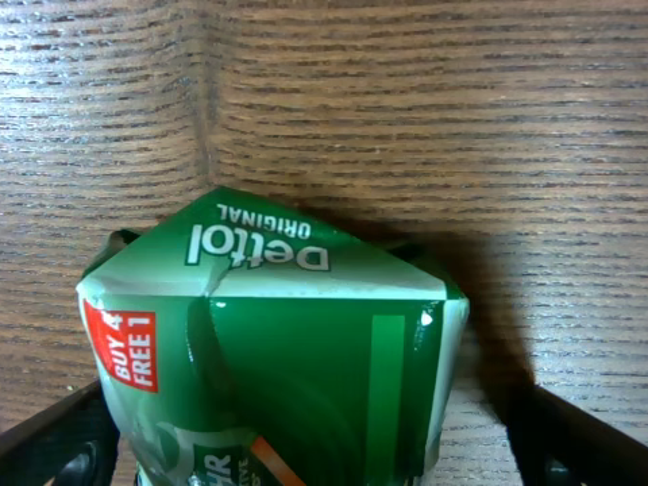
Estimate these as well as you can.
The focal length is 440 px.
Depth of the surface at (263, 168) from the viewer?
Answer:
Estimated at 7.7 centimeters.
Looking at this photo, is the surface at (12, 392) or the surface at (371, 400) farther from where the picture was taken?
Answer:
The surface at (12, 392).
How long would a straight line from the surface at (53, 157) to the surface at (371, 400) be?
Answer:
approx 6.7 centimeters
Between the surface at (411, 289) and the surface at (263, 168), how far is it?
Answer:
Roughly 3.4 centimeters.
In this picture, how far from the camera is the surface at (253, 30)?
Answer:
Approximately 6.8 centimeters.
